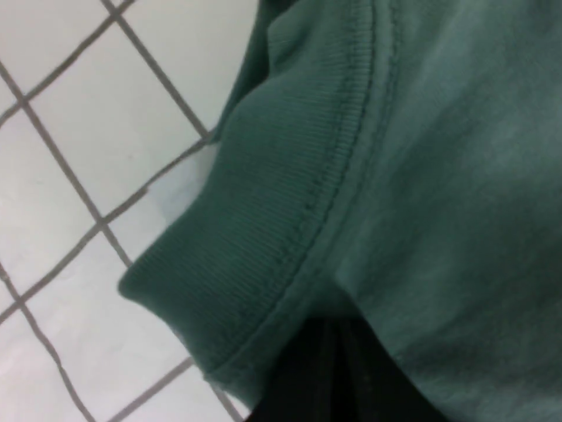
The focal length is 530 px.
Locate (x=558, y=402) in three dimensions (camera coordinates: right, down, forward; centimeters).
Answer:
(6.3, 4.3, 11.6)

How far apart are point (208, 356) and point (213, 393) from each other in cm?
7.1

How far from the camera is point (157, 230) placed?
0.171 meters

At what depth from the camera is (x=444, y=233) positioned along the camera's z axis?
114 mm

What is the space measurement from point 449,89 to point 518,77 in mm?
15

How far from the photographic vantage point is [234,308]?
0.318 feet

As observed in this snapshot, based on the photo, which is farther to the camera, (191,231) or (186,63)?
(186,63)

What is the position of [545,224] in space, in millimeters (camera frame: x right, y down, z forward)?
(58, 3, 114)

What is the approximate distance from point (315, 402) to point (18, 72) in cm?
16.4

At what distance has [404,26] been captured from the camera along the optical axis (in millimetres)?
106

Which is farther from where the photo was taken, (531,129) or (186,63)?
(186,63)

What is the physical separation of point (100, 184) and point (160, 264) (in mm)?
85

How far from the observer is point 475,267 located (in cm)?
11.5

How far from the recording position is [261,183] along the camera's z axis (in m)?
0.101

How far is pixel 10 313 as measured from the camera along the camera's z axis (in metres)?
0.187

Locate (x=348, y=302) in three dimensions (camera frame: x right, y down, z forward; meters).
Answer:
(0.014, 0.019, 0.110)

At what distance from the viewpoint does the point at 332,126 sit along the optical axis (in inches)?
3.86

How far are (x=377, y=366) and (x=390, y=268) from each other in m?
0.027

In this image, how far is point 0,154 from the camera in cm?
19.1

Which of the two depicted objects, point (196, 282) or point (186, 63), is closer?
point (196, 282)
